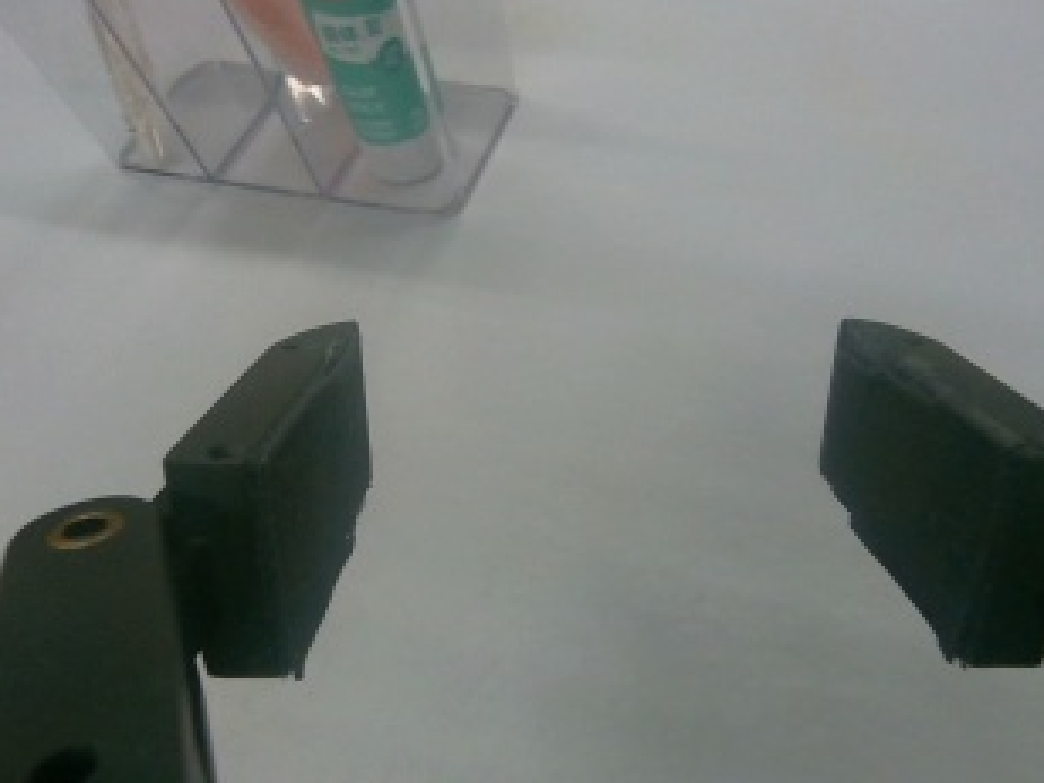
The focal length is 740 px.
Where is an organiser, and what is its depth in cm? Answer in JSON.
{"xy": [313, 83], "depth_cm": 18.4}
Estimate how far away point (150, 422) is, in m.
0.187
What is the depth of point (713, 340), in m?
0.180
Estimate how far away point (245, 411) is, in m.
0.077
